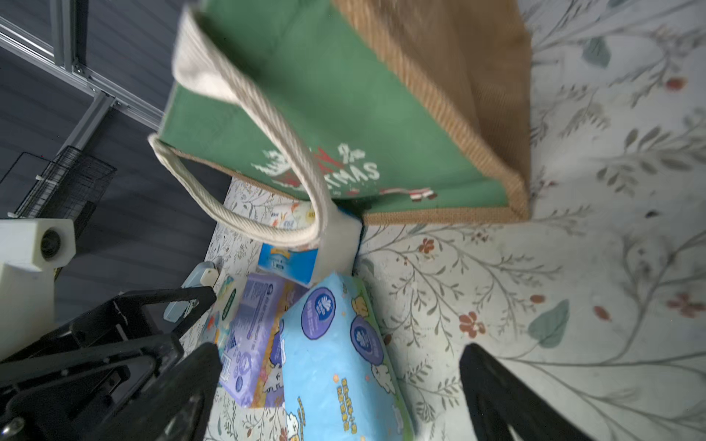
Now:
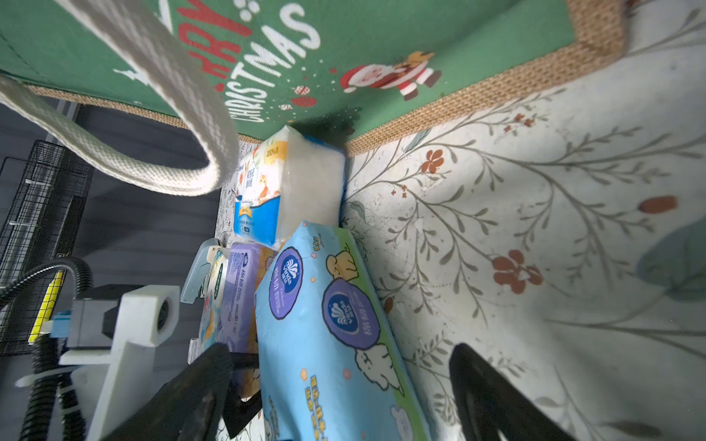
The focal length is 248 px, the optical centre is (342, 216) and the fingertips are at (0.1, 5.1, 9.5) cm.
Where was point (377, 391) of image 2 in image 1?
[384, 393]
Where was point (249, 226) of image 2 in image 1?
[284, 265]
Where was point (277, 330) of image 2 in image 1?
[310, 348]
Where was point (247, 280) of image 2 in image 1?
[270, 306]
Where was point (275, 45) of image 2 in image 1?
[353, 173]
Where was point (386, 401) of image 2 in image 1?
[389, 400]
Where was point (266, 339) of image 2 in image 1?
[297, 354]
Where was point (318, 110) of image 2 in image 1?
[355, 196]
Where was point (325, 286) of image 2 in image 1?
[352, 319]
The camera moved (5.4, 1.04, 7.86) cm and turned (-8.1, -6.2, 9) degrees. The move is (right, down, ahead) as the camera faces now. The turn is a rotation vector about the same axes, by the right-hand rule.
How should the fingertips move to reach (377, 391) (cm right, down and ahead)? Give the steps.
In image 1: (384, 393)
Lens distortion: small
Corrected for the turn = (384, 393) rotated by (8.1, 6.2, -9) degrees = (431, 339)
Parallax in x = 431 - 377 = 54 px
Pixels from centre = 431 - 342 = 89 px
Depth = (focal length * move right - pixels from centre * move ahead) / parallax = (248 * 5.4 - 89 * 7.86) / 54 = (1339.2 - 699.54) / 54 = 639.66 / 54 = 11.8 cm
Right of the camera: about 1.7 cm
Down from the camera: about 7.8 cm
From the fingertips = (right, down, depth) - fingertips = (1.7, 7.8, 11.8) - (0.1, 5.1, 9.5) = (1.6, 2.7, 2.3) cm
Between the fingers? no
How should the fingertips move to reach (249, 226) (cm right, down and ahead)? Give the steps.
In image 1: (284, 265)
Lens distortion: small
Corrected for the turn = (284, 265) rotated by (8.1, 6.2, -9) degrees = (318, 235)
Parallax in x = 318 - 249 = 69 px
Pixels from centre = 318 - 342 = -24 px
Depth = (focal length * move right - pixels from centre * move ahead) / parallax = (248 * 5.4 - (-24) * 7.86) / 69 = (1339.2 - (-188.64)) / 69 = 1527.84 / 69 = 22.1 cm
Right of the camera = (x - centre x) * depth / focal length = (249 - 342) * 22.1 / 248 = -8.3 cm
Down from the camera = (y - centre y) * depth / focal length = (226 - 216) * 22.1 / 248 = 0.9 cm
From the fingertips = (right, down, depth) - fingertips = (-8.3, 0.9, 22.1) - (0.1, 5.1, 9.5) = (-8.4, -4.2, 12.6) cm
Between the fingers? no
